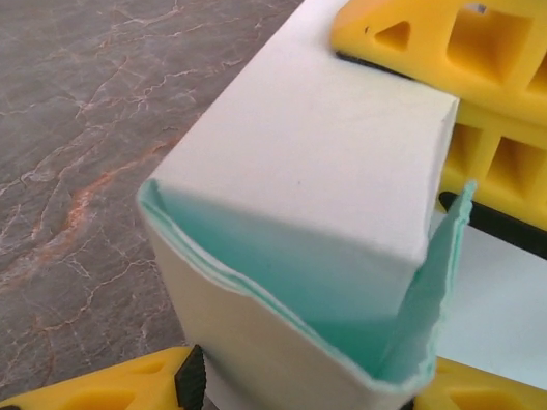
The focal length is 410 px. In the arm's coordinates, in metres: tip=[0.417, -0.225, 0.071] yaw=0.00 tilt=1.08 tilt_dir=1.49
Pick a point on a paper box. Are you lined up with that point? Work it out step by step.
Paper box: pixel (311, 173)
Going straight down, the gripper lands at: (290, 366)
Offset right in the image: about -0.004 m
Offset up in the image: about 0.010 m
Image right, in the arm's axes = (cos(yaw), sin(yaw)) = (cos(0.00), sin(0.00)) = (1.000, 0.000)
Image up, in the arm's axes = (-sin(yaw), cos(yaw)) = (0.000, 1.000)
Move = offset right * image right + offset up * image up = -0.004 * (1.000, 0.000) + 0.010 * (0.000, 1.000) = (-0.004, 0.010) m
New position = tip + move = (0.417, -0.225) + (-0.004, 0.010) = (0.413, -0.215) m
Length of the move = sqrt((-0.004)^2 + 0.010^2) = 0.011 m
Lined up (within 0.02 m)? 0.011 < 0.02, so yes
